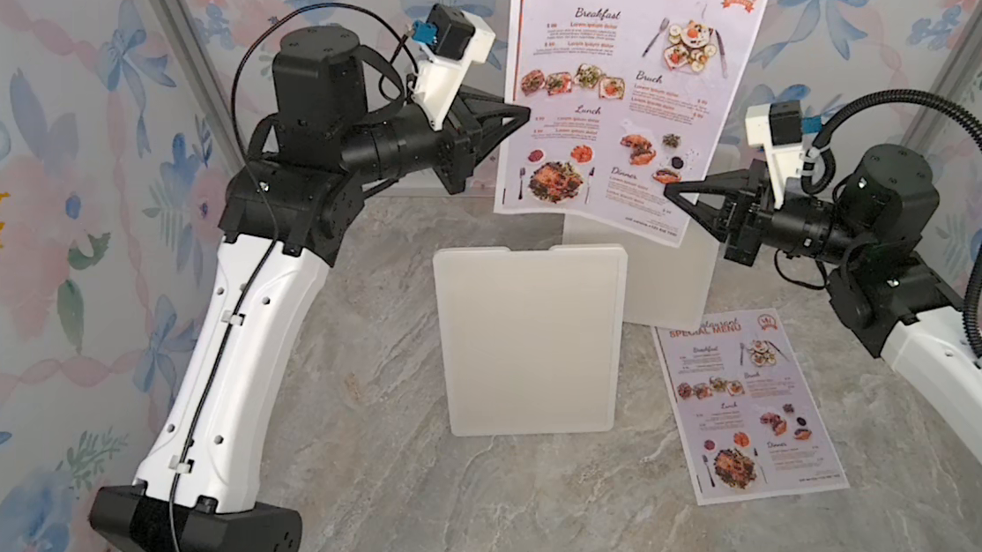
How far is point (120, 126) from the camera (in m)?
0.882
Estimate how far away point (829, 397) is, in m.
0.977
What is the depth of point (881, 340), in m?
0.564
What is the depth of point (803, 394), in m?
0.975
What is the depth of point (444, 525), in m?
0.858
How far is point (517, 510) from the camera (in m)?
0.871
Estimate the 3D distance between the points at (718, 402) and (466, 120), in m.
0.631
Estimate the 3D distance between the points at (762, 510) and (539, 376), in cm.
34.5
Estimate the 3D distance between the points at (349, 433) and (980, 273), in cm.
78.5
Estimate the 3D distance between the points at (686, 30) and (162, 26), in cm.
79.5
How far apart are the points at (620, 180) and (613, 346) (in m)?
0.252
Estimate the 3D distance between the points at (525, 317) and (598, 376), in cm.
13.8
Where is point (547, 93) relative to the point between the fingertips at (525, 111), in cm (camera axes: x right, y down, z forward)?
2.1, -1.5, -1.0
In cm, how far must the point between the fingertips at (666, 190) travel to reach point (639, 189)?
2.9
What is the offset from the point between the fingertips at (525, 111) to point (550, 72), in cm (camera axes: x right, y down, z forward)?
2.3, -3.0, -2.4
